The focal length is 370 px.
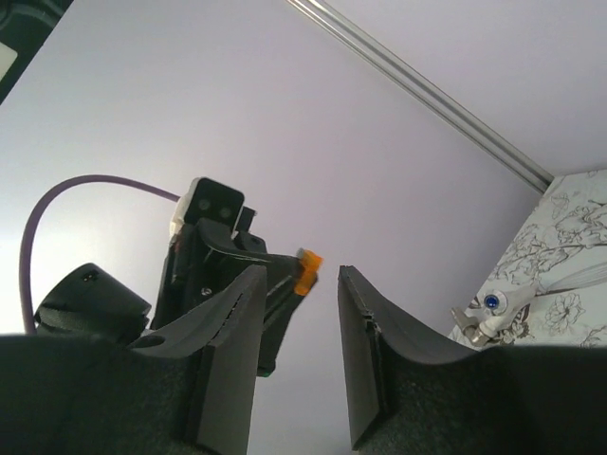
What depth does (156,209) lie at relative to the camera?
0.675 meters

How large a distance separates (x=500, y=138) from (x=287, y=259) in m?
0.681

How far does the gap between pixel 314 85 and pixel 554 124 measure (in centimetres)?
40.8

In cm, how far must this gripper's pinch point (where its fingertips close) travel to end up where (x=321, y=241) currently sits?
56.4

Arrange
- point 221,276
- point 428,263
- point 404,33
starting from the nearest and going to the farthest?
point 221,276
point 404,33
point 428,263

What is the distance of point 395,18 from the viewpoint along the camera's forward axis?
1.984ft

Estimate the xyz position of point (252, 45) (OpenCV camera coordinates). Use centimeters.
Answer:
(-9.7, -33.3, 66.7)

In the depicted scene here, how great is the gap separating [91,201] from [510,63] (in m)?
0.723

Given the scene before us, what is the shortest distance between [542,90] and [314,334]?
0.560 meters

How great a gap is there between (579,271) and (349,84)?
47.7 centimetres

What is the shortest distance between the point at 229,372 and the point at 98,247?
0.686 meters

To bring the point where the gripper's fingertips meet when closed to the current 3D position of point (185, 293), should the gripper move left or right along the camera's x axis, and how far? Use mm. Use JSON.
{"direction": "left", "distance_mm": 66}

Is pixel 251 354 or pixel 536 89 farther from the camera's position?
pixel 536 89

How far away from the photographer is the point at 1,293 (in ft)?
2.160

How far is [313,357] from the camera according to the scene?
28.72 inches

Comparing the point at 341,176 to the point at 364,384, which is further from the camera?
the point at 341,176

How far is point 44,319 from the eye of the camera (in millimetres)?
260

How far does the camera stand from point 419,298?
0.729 m

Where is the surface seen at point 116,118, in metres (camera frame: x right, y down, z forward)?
(-0.337, -0.198, 0.655)

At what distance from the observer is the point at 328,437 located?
0.745 metres

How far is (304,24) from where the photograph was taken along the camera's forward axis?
672 mm

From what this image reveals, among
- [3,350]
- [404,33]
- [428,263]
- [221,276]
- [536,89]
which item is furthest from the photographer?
[428,263]

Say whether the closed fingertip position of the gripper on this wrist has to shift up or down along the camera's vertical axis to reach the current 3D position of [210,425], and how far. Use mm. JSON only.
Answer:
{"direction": "down", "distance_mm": 19}

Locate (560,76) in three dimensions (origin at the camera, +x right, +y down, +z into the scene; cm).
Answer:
(35.2, -21.3, 51.2)

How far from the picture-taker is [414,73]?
2.257 feet

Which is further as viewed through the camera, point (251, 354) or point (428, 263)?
point (428, 263)

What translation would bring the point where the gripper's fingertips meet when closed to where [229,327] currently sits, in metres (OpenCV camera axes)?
(-0.012, 0.004, -0.065)
